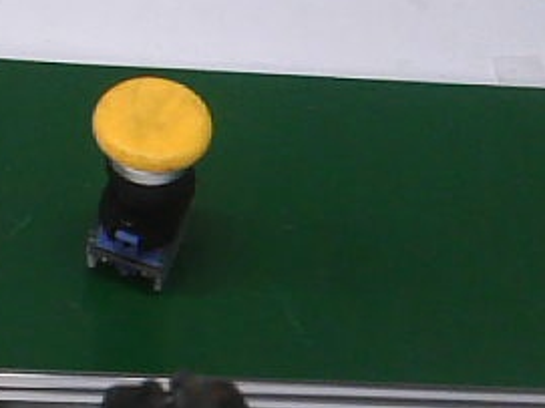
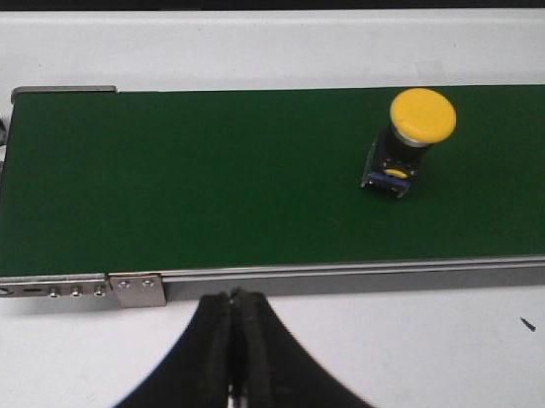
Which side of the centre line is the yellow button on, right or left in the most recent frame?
Right

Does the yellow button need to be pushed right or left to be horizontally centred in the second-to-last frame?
Right

